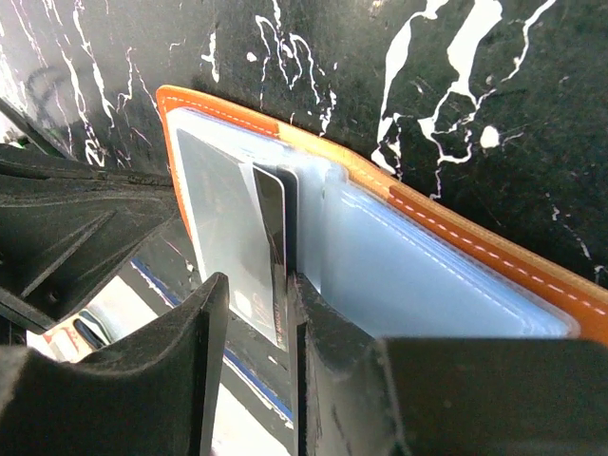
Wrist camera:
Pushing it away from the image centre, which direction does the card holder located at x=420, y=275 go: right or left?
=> right
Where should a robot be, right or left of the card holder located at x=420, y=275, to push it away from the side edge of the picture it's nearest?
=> right
